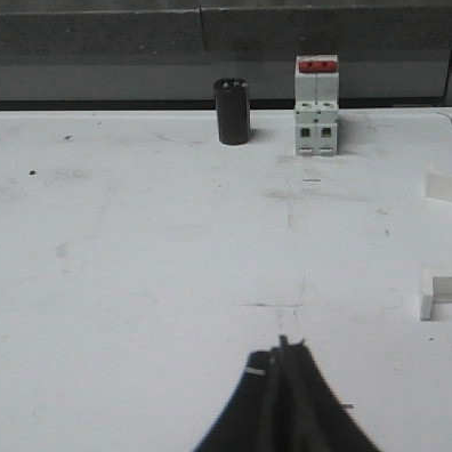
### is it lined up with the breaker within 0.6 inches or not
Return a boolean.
False

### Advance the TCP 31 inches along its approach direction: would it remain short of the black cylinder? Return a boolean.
False

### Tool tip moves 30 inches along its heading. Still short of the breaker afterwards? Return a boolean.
False

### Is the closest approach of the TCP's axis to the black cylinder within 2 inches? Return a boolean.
True

